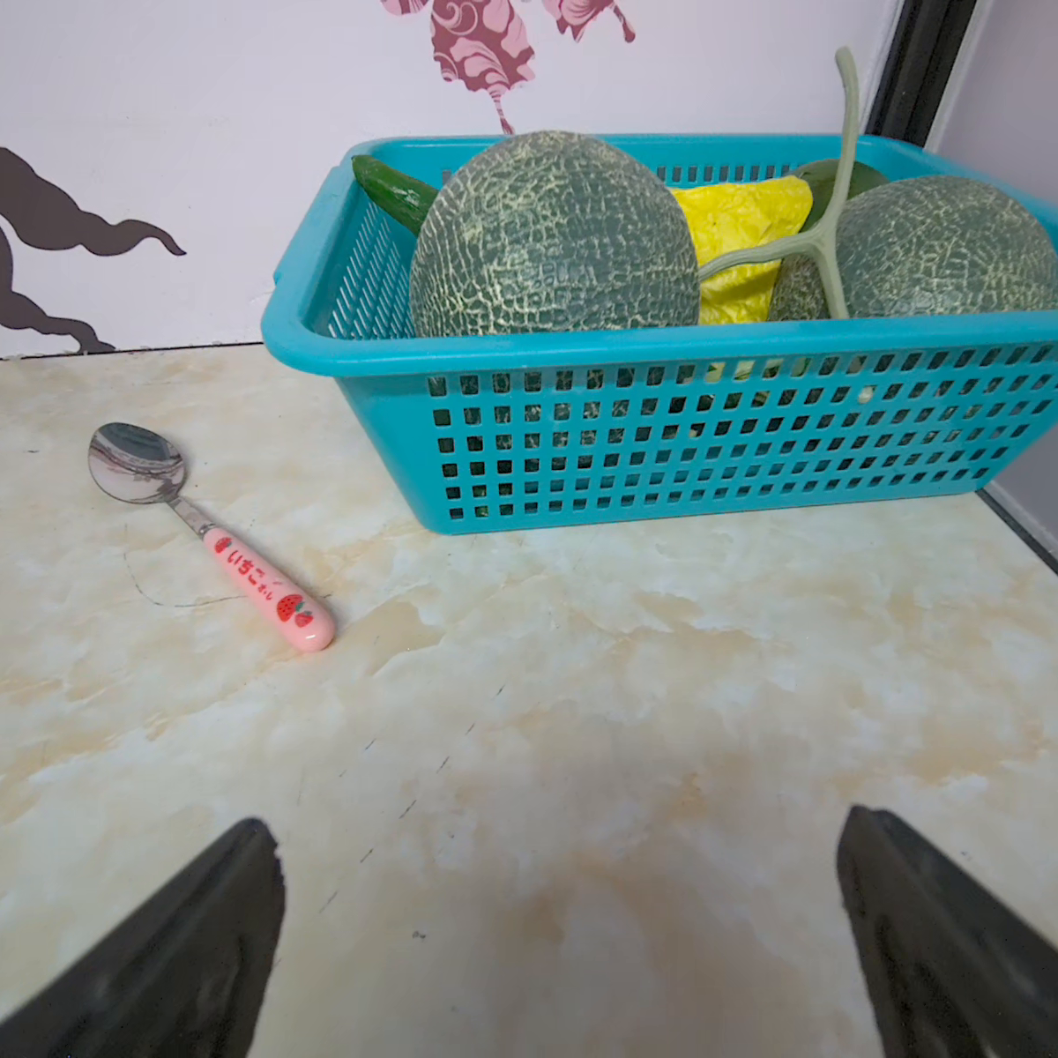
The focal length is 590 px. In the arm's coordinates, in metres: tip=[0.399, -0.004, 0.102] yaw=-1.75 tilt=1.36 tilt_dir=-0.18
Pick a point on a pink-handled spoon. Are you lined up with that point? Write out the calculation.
Pink-handled spoon: pixel (134, 457)
Where the gripper would land, going straight down: (564, 1015)
Gap right in the picture ≈ -0.216 m
Gap up in the picture ≈ 0.200 m
Picture right, in the arm's axes = (cos(yaw), sin(yaw)) = (cos(-1.75), sin(-1.75)) = (-0.178, -0.984)
Picture up, in the arm's axes = (-sin(yaw), cos(yaw)) = (0.984, -0.178)
Move = gap right × picture right + gap up × picture up = -0.216 × (-0.178, -0.984) + 0.200 × (0.984, -0.178) = (0.235, 0.177) m
Goal = tip + move = (0.399, -0.004) + (0.235, 0.177) = (0.634, 0.173) m
Length of the move = √(0.235² + 0.177²) = 0.294 m
Lined up (within 0.02 m)? 0.294 ≥ 0.02, so no
